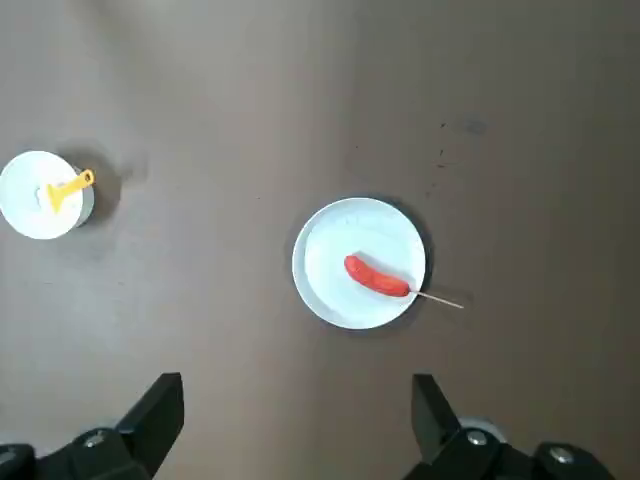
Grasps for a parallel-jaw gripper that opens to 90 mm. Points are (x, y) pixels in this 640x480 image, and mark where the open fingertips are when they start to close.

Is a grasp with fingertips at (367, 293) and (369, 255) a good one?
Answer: Yes

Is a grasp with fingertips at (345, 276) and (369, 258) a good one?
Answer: Yes

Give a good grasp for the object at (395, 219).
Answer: [[361, 295], [367, 249]]

